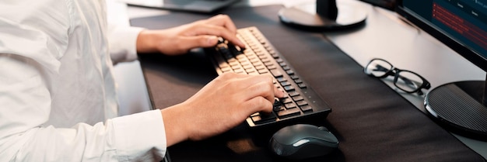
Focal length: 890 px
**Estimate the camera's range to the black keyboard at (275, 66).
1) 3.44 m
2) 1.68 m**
2

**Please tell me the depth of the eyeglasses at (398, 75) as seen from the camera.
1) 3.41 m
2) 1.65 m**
2

